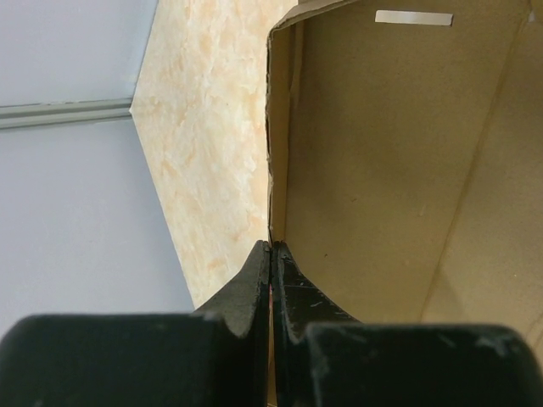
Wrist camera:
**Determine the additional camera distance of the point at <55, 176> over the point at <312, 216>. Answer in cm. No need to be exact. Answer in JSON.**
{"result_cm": 44}

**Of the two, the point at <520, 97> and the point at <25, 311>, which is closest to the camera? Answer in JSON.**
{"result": "point at <520, 97>"}

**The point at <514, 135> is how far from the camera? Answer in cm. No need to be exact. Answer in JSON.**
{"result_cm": 15}

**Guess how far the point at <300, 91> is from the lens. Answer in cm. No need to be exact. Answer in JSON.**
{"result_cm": 16}

